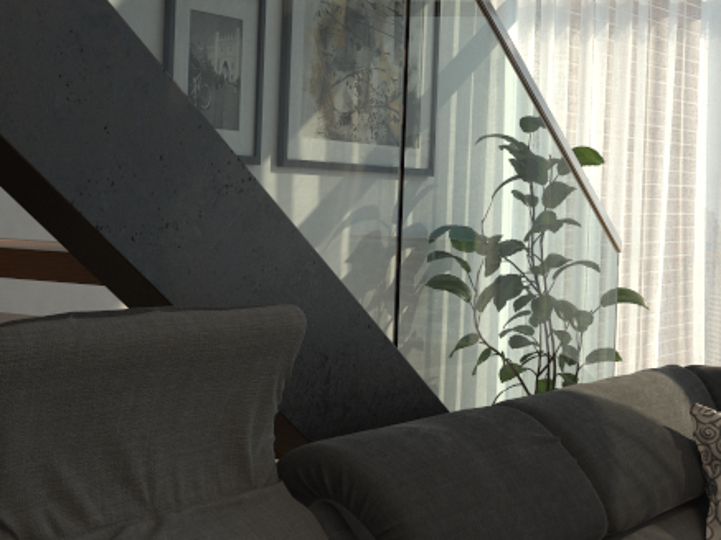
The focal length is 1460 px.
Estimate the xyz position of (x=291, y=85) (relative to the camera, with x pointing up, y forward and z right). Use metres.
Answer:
(0.31, 2.51, -0.12)

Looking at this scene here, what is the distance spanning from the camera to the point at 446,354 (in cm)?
299

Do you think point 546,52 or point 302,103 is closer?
point 302,103

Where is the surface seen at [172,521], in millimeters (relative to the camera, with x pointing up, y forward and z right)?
(-339, 2037, -252)

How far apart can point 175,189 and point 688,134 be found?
332cm

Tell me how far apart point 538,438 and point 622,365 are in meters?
2.73

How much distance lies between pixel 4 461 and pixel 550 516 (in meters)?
1.04

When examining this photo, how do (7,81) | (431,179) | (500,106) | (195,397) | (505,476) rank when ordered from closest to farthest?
(7,81)
(195,397)
(505,476)
(431,179)
(500,106)

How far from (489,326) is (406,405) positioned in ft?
1.37

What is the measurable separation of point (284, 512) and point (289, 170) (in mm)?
612

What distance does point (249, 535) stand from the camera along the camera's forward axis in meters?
2.12

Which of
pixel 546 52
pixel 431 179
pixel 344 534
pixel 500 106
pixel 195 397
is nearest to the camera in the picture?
pixel 195 397

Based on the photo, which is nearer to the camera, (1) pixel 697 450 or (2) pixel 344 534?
(2) pixel 344 534

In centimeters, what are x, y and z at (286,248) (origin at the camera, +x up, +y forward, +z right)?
(4, 245, -12)

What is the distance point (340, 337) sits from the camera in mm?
2595

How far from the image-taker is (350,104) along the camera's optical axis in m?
2.66

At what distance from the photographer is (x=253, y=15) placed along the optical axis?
94.9 inches

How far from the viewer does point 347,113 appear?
2.65m

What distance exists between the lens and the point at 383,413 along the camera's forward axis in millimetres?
2725

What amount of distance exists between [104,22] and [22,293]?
5.41 ft

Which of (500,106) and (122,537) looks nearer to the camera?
(122,537)

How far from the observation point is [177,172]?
7.27 ft

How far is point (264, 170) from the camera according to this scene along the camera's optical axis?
96.9 inches
